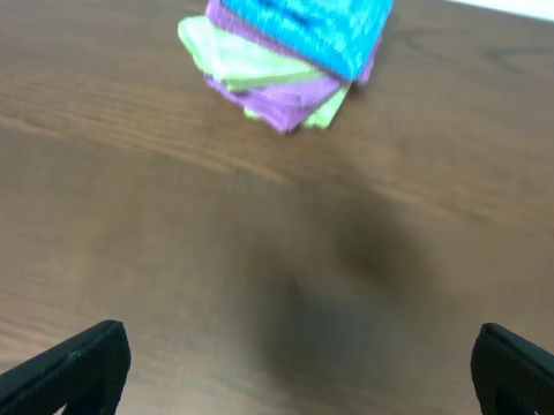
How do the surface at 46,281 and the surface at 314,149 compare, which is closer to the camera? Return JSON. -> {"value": "surface at 46,281"}
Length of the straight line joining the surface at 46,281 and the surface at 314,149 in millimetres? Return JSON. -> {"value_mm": 250}
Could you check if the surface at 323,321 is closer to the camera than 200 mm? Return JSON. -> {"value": false}
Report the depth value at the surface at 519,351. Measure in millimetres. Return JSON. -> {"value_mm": 73}
